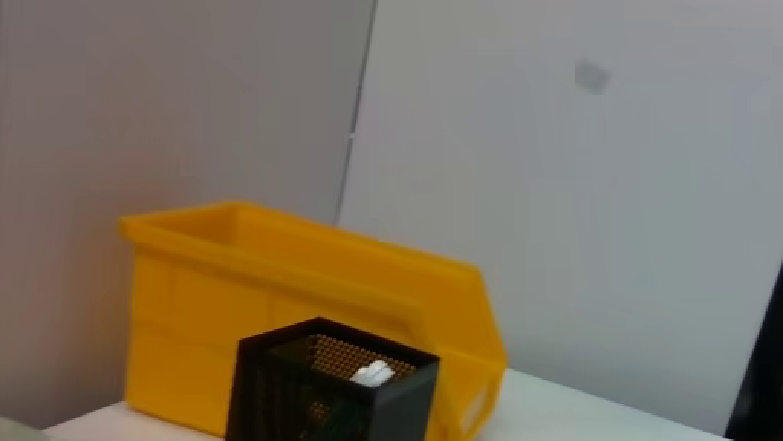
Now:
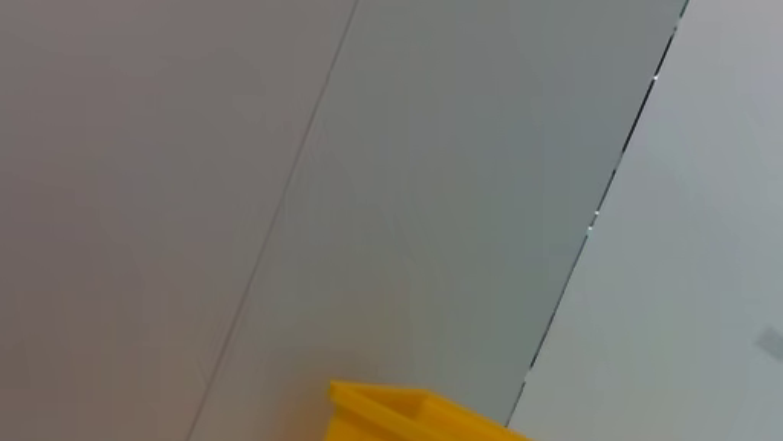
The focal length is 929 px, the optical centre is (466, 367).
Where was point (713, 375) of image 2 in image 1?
[535, 121]
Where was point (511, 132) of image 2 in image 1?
out of view
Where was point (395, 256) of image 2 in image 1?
[161, 57]
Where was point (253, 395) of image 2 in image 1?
[39, 251]
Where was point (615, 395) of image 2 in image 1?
[442, 161]
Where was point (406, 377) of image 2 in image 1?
[212, 189]
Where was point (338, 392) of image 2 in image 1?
[134, 230]
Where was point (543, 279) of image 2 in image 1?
[341, 47]
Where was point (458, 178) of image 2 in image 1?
out of view
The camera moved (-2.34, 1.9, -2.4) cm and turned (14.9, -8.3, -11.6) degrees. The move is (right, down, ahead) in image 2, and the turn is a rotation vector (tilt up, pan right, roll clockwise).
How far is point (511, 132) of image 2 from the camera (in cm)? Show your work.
Match in image 1: out of view, so can't triangulate
Depth by eye ≈ 71.6 cm
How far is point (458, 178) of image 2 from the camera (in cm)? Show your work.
Match in image 1: out of view, so can't triangulate
Depth by eye ≈ 68.1 cm
